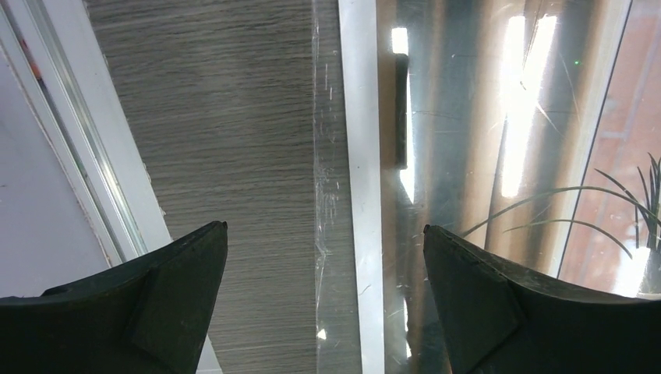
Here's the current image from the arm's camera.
Measured from the camera, the spot at pixel (x=590, y=162) is 18.4 cm away.
The distance separating the spot at pixel (x=284, y=147) and the spot at pixel (x=590, y=162) is roughly 16.9 cm.
In this image, the depth of the spot at pixel (x=620, y=175) is roughly 18.7 cm.
The actual distance between the spot at pixel (x=500, y=190) and the spot at pixel (x=571, y=188) is close to 4.1 cm.
